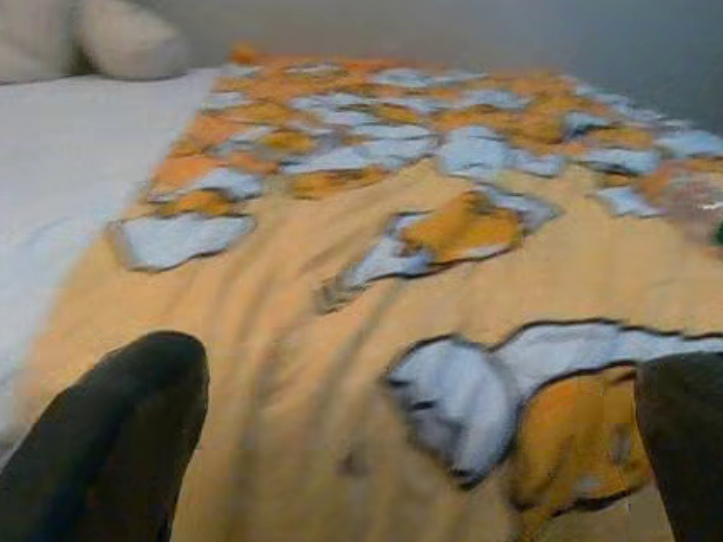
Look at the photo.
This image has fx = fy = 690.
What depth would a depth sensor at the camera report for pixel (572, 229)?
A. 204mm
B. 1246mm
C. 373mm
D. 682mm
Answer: D
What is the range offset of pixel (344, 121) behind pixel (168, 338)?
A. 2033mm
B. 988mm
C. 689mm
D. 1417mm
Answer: B
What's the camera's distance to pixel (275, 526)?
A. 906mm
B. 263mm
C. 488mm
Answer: C
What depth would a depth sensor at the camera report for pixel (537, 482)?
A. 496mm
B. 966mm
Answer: A
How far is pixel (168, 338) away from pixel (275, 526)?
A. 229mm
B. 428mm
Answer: B
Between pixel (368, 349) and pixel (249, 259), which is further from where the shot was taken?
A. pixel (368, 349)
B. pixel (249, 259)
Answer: B
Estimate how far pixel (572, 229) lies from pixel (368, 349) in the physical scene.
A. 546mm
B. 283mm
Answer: B
